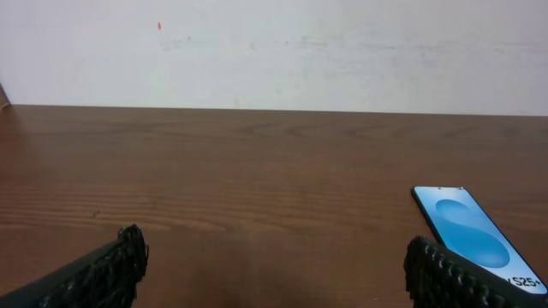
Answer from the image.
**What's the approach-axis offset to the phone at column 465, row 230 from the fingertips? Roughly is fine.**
17 centimetres

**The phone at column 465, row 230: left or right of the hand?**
right

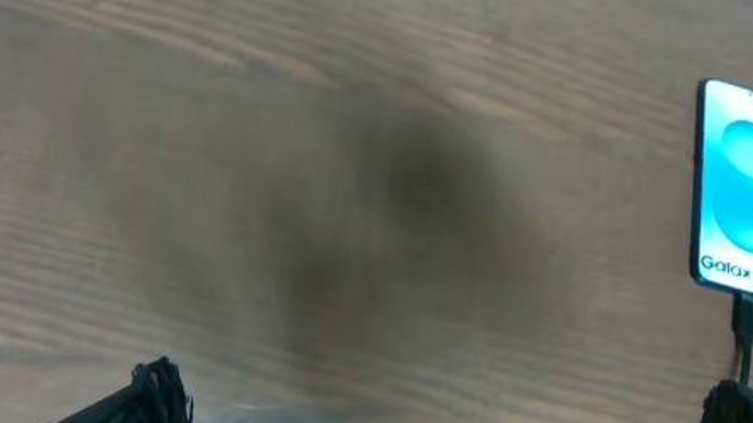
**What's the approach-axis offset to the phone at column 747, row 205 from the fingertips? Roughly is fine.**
26 centimetres

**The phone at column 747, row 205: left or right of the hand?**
right

